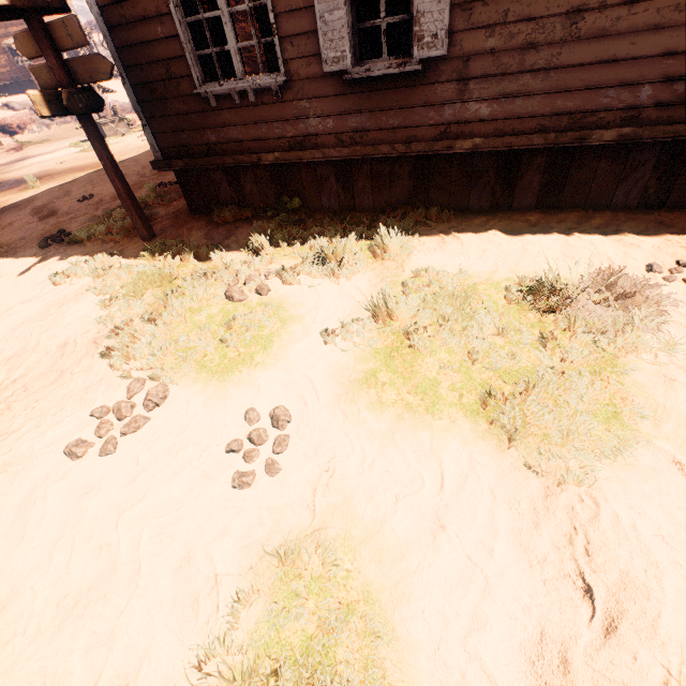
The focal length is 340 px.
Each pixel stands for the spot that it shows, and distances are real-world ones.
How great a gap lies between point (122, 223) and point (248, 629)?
6.79 m

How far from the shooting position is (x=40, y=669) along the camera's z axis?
1.69 metres

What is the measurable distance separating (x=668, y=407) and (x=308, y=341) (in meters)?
2.67

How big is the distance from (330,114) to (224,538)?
500cm

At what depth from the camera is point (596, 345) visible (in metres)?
2.60

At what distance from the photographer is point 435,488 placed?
2072 millimetres

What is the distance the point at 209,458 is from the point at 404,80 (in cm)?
465

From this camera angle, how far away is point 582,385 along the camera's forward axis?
7.79 feet

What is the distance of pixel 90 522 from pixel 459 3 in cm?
565

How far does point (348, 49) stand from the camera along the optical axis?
4.05 meters

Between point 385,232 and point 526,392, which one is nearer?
point 526,392

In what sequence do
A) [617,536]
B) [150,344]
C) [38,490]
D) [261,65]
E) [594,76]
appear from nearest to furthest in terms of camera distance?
[617,536]
[38,490]
[150,344]
[594,76]
[261,65]

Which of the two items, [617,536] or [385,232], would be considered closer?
[617,536]

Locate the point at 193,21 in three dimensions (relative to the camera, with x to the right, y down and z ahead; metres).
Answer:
(-1.99, -4.28, 4.57)

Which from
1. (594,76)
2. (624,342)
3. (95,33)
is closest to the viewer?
(624,342)

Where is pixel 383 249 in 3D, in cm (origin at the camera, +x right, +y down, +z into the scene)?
(49, -115, 419)

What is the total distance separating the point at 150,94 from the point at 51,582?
20.4 feet

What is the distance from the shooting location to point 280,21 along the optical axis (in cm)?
414

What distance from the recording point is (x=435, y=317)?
127 inches

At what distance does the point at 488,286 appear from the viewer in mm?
3512

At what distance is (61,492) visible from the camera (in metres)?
2.39

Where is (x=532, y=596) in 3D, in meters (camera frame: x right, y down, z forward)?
(0.89, 1.19, 1.62)
